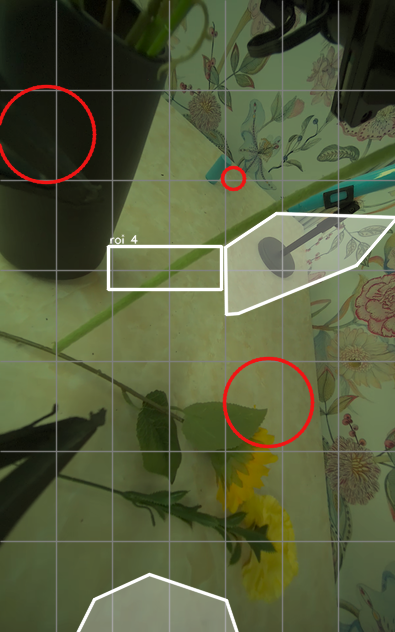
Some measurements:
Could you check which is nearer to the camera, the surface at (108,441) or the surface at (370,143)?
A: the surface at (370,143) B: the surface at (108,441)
B
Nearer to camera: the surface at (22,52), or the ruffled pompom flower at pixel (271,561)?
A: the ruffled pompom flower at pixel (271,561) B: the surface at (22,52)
B
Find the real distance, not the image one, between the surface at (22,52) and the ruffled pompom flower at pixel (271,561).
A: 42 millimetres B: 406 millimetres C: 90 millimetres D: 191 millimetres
B
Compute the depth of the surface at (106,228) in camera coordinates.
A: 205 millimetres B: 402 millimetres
A
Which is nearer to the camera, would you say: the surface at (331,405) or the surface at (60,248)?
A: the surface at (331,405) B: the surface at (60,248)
B
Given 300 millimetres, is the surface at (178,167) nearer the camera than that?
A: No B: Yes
A
